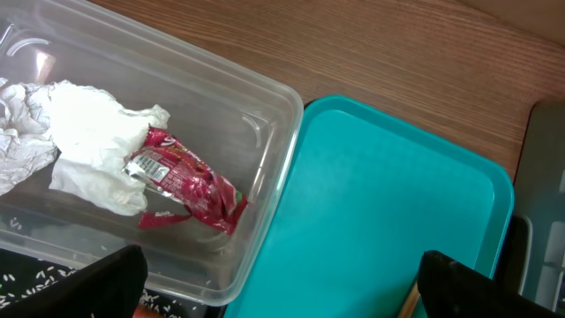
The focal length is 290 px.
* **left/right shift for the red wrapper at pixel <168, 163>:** 4.0 in to the left
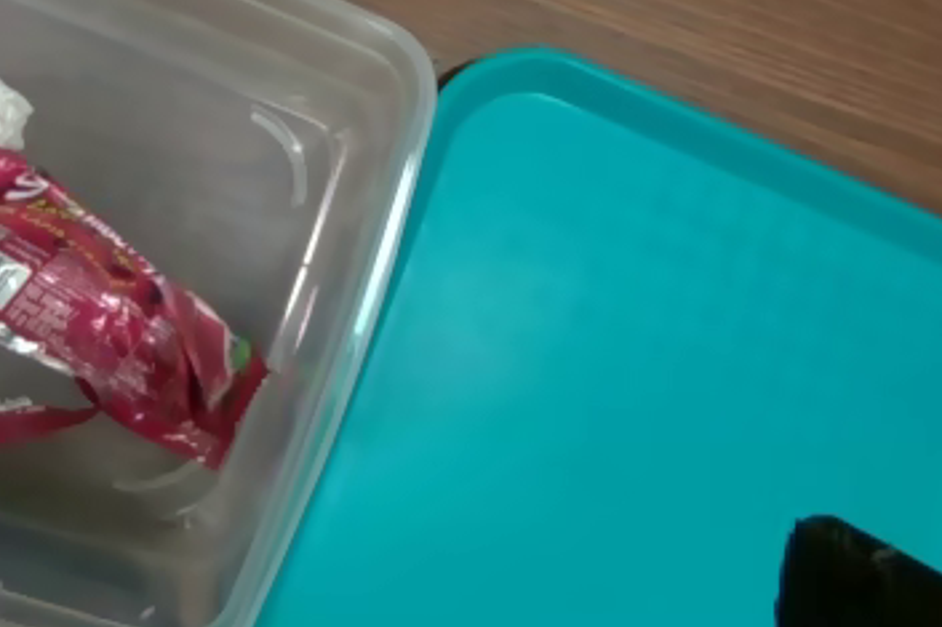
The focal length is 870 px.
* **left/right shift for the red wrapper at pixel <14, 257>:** 4.0 in to the left
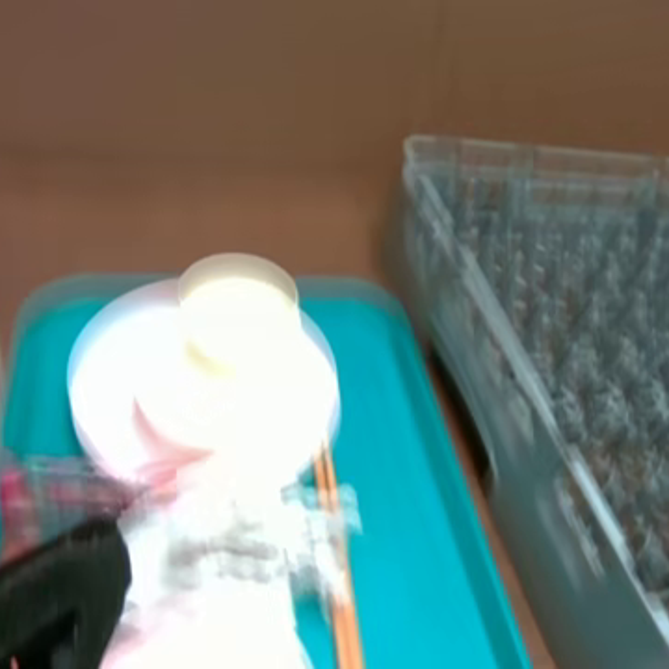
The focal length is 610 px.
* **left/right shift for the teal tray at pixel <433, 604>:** 0.5 in to the right
